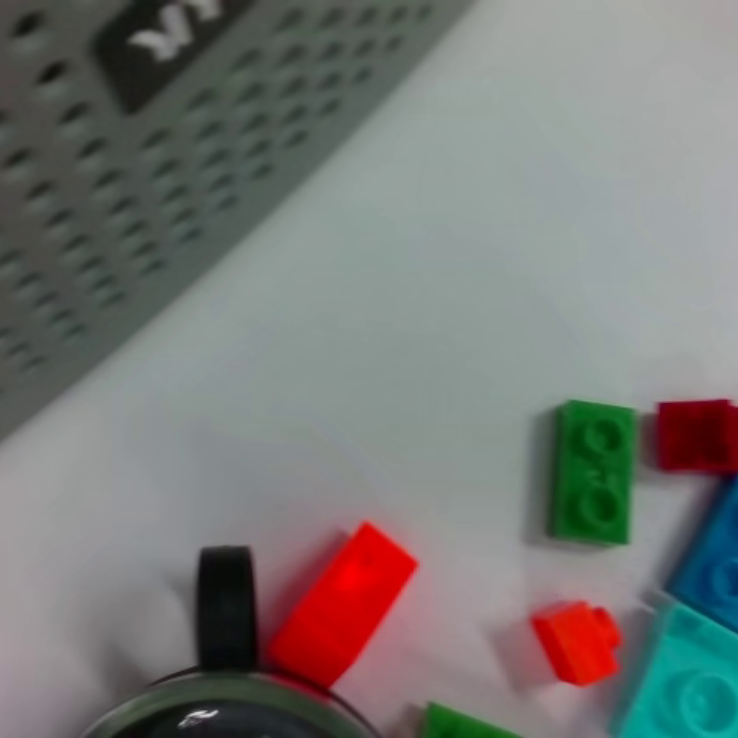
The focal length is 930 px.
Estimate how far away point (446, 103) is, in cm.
24.9
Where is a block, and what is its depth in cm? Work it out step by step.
Position in the image: (597, 434)
Endpoints: (587, 541), (597, 404)
Size in the image = √((597 - 587)² + (541 - 404)²) = 137 px
Physical size ≈ 3.1 cm
Distance from the camera = focal length × physical size / size in the image = 930 × 3.1 / 137 = 21.0 cm
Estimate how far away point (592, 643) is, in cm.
20.4
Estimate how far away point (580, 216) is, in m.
0.242
